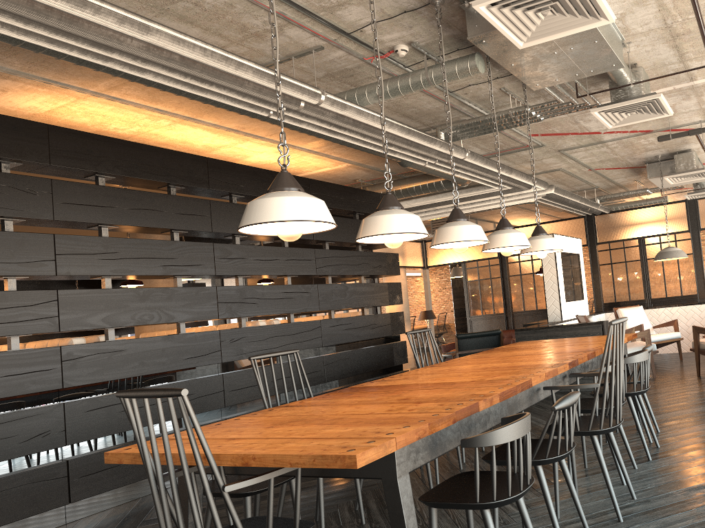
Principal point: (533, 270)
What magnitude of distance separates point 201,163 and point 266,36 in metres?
1.80

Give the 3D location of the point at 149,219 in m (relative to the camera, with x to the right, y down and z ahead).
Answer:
(-3.06, -0.40, 4.56)

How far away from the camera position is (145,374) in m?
4.40

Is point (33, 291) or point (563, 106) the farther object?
point (563, 106)

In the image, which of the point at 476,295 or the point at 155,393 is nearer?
the point at 155,393

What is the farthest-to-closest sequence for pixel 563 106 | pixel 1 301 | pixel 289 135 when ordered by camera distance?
pixel 289 135, pixel 563 106, pixel 1 301

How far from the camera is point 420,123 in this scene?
5.88m

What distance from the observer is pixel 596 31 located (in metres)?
3.70

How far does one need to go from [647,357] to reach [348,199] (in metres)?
4.30

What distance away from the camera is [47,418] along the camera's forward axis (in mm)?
3782

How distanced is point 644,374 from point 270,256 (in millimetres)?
3822

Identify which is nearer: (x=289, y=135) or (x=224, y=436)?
(x=224, y=436)

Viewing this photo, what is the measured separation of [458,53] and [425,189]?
11.4 ft

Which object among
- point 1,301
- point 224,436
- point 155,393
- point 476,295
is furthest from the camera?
point 476,295

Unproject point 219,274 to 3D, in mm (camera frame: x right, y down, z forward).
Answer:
(-2792, 43, 5089)

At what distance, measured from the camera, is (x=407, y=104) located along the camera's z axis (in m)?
5.30

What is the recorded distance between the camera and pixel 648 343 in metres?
7.44

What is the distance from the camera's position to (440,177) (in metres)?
6.91

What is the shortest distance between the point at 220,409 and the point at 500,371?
10.3 feet

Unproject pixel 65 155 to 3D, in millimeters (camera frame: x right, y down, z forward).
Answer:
(-3324, -809, 4055)

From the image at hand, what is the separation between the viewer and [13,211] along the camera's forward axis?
3740 millimetres

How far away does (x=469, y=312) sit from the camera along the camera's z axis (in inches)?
533

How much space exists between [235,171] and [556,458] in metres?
4.39
